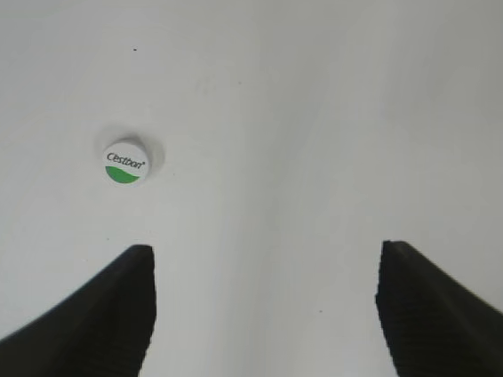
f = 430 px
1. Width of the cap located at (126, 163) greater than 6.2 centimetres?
no
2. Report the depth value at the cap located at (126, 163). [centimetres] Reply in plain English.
Along the camera's viewing axis, the cap located at (126, 163) is 28.9 centimetres out.
